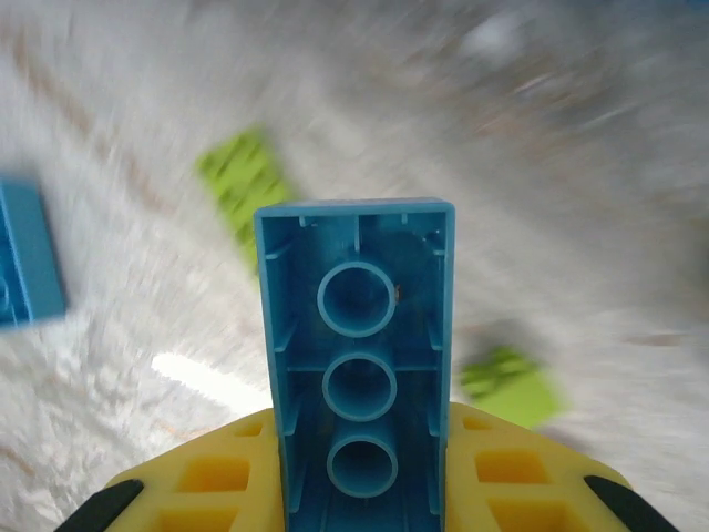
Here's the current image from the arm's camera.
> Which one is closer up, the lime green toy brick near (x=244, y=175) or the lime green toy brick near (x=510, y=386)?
The lime green toy brick near (x=510, y=386)
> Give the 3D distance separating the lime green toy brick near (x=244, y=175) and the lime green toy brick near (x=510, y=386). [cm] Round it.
Approx. 14 cm
